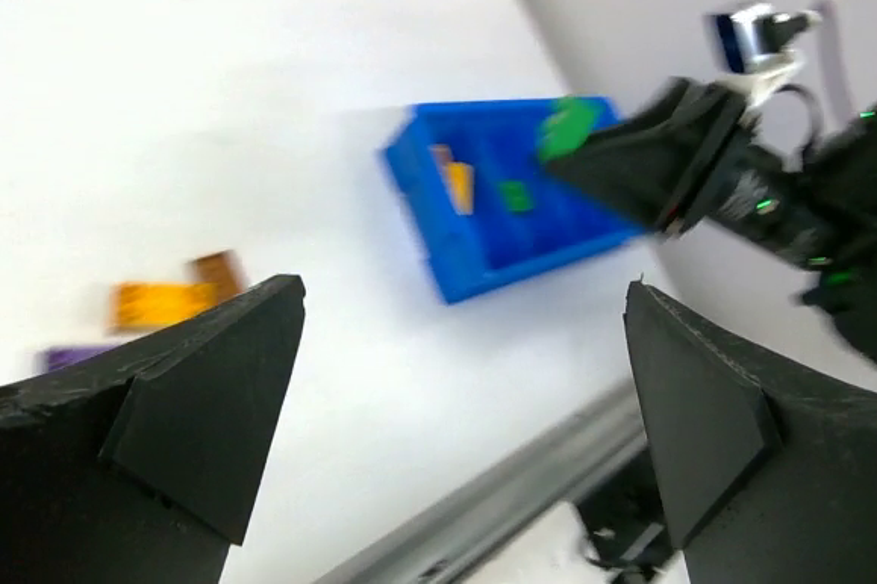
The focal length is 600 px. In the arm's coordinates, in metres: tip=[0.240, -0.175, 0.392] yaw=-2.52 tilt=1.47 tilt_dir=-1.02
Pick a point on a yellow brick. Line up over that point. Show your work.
Yellow brick: at (143, 304)
Where the gripper would land: (175, 487)
Error right in the picture ≈ -0.058 m
Error up in the picture ≈ 0.115 m
Picture right, in the arm's axes = (cos(yaw), sin(yaw)) = (cos(-2.52), sin(-2.52)) = (-0.813, -0.582)
Picture up, in the arm's axes = (-sin(yaw), cos(yaw)) = (0.582, -0.813)
Move = error right * picture right + error up * picture up = -0.058 * (-0.813, -0.582) + 0.115 * (0.582, -0.813) = (0.114, -0.060) m
New position = tip + move = (0.240, -0.175) + (0.114, -0.060) = (0.354, -0.235) m
Length of the move = sqrt(0.114^2 + (-0.060)^2) = 0.129 m
Lined up before the move (within 0.02 m)? 0.129 >= 0.02, so no
